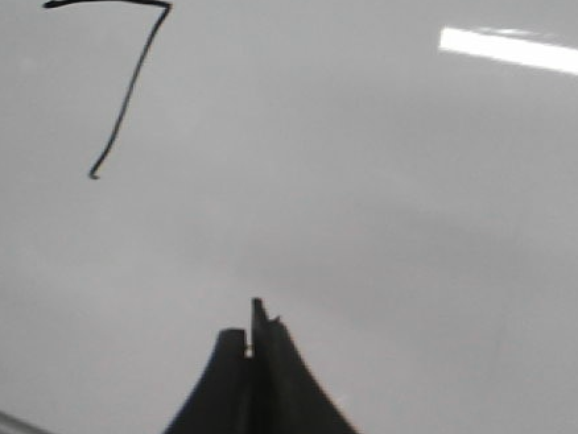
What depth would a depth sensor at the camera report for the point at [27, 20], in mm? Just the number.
379

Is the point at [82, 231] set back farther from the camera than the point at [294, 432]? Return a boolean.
true

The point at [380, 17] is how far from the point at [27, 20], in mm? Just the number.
211

